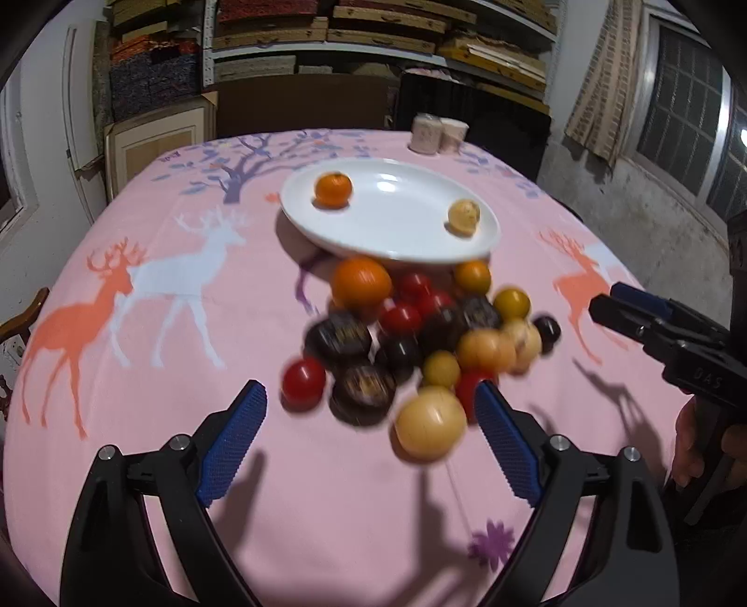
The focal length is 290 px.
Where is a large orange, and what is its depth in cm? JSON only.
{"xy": [362, 283], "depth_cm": 20.9}
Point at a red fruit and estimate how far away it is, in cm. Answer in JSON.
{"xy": [304, 380], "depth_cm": 16.3}
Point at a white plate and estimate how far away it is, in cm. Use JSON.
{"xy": [395, 214], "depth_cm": 34.2}
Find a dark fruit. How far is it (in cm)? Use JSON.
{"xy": [548, 327], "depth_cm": 21.8}
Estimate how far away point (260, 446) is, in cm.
15.0
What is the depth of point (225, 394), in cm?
16.8
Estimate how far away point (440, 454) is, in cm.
15.0
